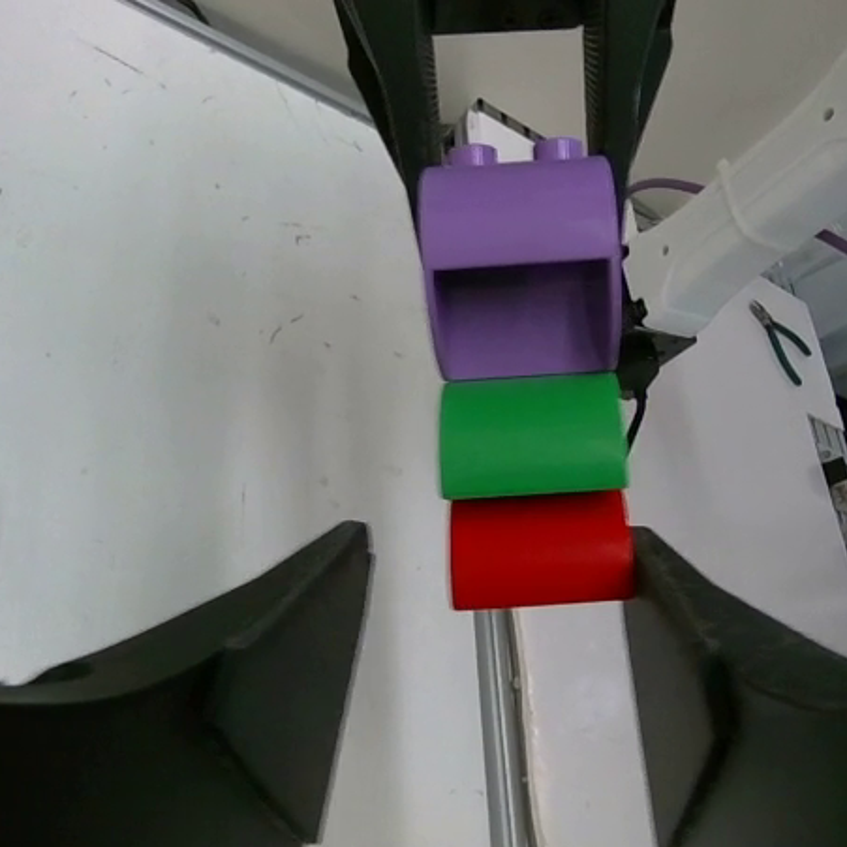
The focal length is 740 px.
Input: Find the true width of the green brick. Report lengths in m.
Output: Looks like 0.020 m.
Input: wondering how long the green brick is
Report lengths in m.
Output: Estimated 0.030 m.
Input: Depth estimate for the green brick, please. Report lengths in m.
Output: About 0.123 m from the camera.
